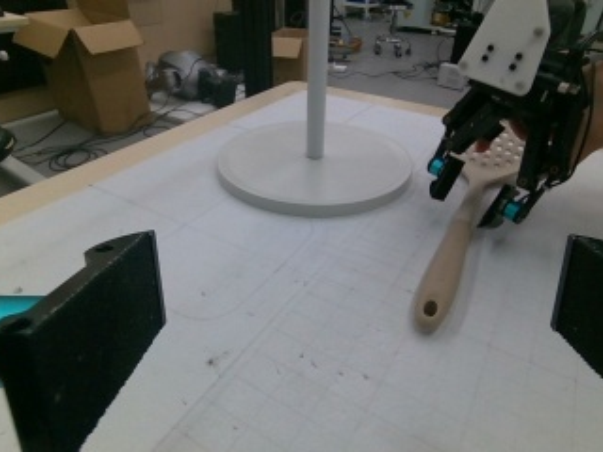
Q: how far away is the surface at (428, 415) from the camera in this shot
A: 20.8cm
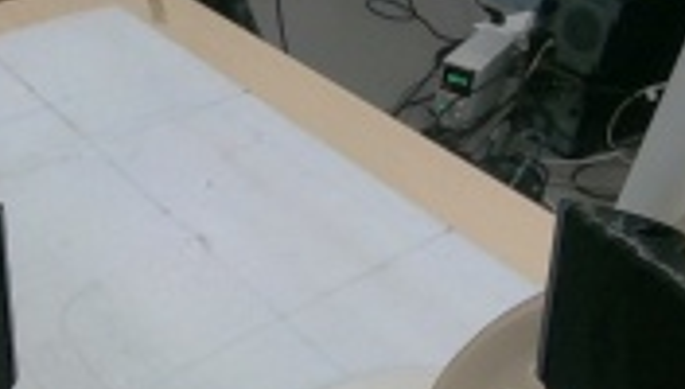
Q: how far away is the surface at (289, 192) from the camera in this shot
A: 53.1cm
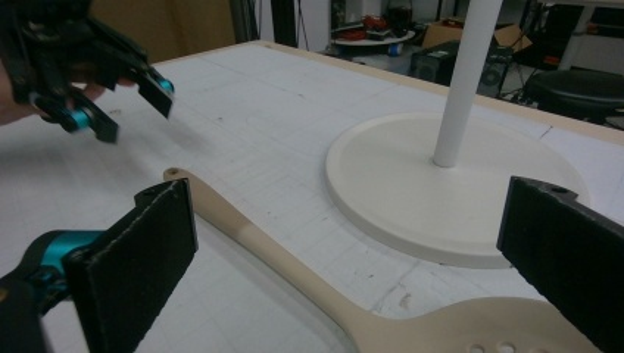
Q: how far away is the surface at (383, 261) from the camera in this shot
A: 20.6cm
